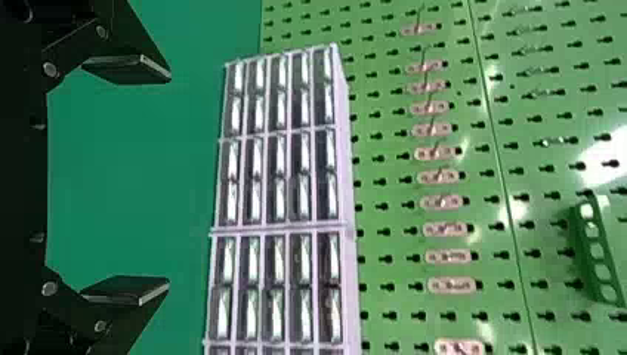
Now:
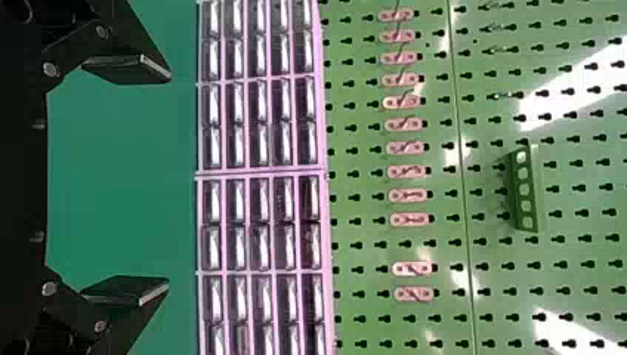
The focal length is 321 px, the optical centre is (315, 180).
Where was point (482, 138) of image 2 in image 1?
[533, 190]
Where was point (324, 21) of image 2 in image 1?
[350, 78]
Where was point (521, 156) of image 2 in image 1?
[586, 210]
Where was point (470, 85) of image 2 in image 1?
[512, 131]
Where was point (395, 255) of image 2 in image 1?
[437, 329]
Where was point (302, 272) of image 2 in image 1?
[319, 347]
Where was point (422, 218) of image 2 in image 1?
[467, 284]
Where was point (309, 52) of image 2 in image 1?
[330, 104]
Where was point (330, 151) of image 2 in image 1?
[357, 207]
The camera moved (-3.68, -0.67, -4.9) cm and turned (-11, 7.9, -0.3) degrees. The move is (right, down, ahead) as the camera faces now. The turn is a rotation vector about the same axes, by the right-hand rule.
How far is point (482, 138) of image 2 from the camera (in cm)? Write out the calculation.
Match in image 1: (533, 190)
Lens distortion: small
Without the rotation = (533, 190) rotated by (11, -7.9, 0.3) degrees = (476, 130)
Disparity in y = 130 - 138 = -8 px, too small to triangulate
Estimated depth: about 66.2 cm
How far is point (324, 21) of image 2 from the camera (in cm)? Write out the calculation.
Match in image 1: (350, 78)
Lens distortion: small
Without the rotation = (350, 78) rotated by (11, -7.9, 0.3) degrees = (307, 6)
Disparity in x = 307 - 324 = -17 px
Pixels from centre = 307 - 315 = -8 px
Depth = (focal length * move right - pixels from centre * move ahead) / disparity = (321 * (-3.68) - (-8) * (-4.9)) / (-17) = (-1181.28 - 39.2) / (-17) = -1220.48 / (-17) = 71.8 cm
